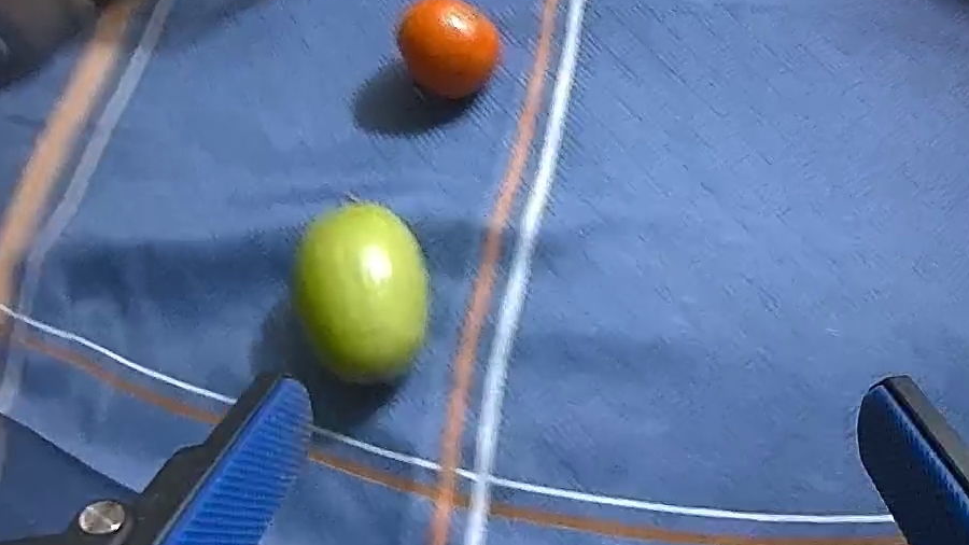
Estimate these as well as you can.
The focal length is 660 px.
Q1. In this photo, would you say the green fruit at pixel (x=361, y=287) is down or up from the small orange at pixel (x=450, y=49)?
A1. Down.

Q2. Does the small orange at pixel (x=450, y=49) span less than 2 centimetres in width? Answer yes or no.
A2. No.

